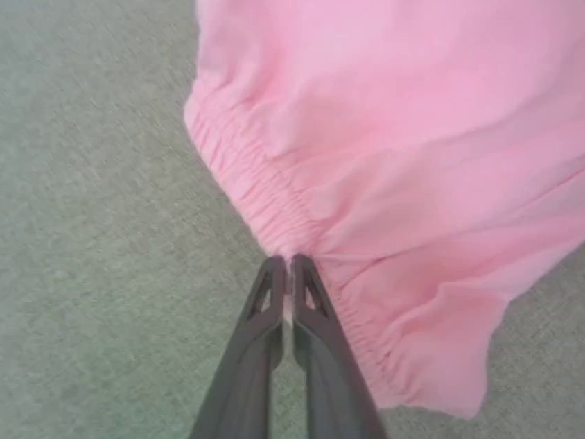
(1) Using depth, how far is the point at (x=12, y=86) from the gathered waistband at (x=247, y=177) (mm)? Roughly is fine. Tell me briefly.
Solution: About 140mm.
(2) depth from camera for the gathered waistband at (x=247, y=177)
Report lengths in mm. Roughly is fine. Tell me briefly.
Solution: It's 122mm away.
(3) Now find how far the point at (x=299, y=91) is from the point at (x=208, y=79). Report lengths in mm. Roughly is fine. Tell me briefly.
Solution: About 36mm.
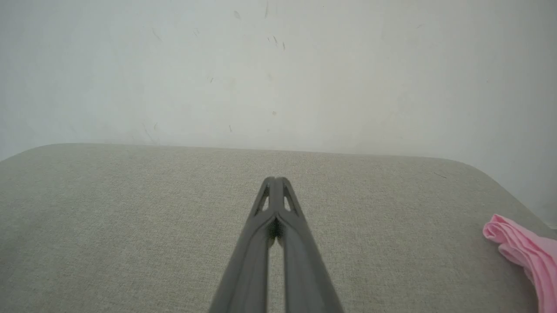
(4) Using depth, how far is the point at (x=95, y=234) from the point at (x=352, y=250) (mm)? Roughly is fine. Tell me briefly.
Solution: About 301mm.
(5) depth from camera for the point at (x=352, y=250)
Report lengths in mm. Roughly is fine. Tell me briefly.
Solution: It's 236mm away.
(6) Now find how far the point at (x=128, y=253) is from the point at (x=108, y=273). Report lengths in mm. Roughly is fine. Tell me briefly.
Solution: About 24mm.
